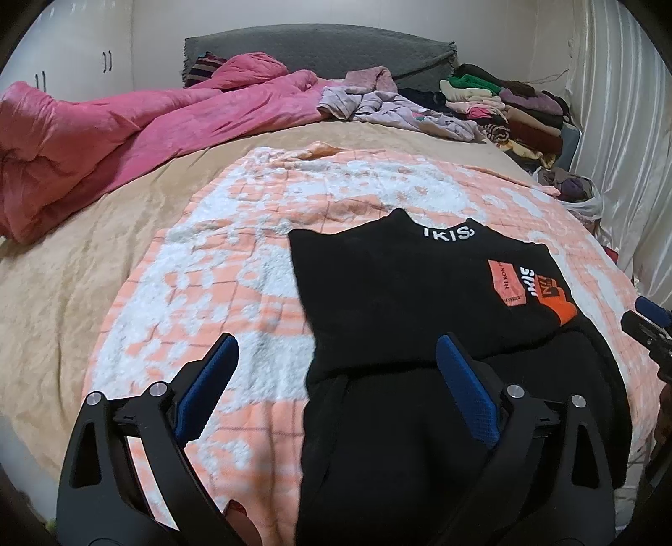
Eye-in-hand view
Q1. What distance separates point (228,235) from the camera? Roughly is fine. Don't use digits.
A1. Three hundred millimetres.

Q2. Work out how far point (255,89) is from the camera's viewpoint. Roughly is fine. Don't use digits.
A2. Seven hundred fifty-eight millimetres.

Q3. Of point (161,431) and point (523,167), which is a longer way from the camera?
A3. Point (523,167).

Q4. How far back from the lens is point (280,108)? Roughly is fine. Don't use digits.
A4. Seven hundred forty-three millimetres.

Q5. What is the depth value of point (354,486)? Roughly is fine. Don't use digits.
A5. One hundred twenty-five millimetres.

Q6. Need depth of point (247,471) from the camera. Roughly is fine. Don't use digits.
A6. One hundred twenty-nine millimetres.

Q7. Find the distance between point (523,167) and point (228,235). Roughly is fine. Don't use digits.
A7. One thousand eight hundred fifty-three millimetres.

